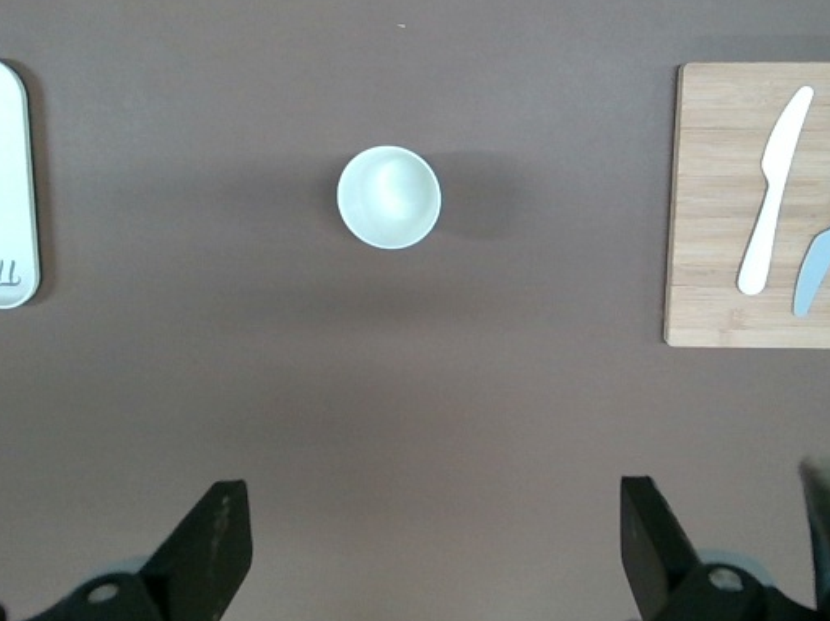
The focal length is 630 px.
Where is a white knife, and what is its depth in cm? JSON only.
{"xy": [785, 134], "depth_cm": 50.7}
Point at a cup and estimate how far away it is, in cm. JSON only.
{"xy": [391, 199], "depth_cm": 54.3}
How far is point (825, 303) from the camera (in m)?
0.533
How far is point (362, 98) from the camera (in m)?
0.530
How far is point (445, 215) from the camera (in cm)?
54.6
